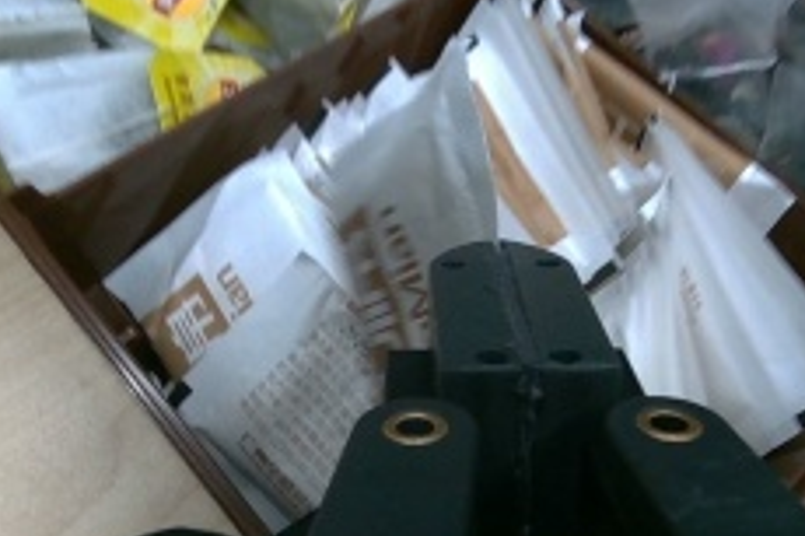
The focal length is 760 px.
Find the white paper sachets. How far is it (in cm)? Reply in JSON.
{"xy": [295, 313], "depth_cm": 14.6}
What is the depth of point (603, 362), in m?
0.088
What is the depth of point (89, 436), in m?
0.173
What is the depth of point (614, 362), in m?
0.088
